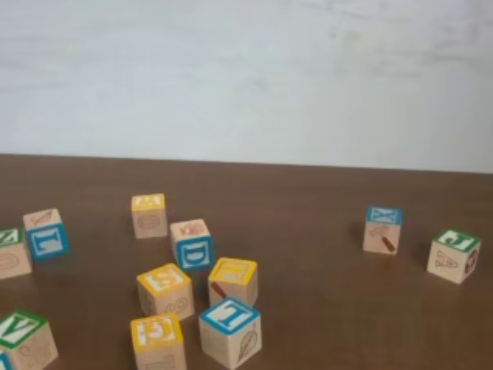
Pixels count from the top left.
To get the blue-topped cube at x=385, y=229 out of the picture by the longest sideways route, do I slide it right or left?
left
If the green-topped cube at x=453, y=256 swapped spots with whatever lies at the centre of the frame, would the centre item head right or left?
right
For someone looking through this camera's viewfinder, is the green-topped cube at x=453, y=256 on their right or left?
right
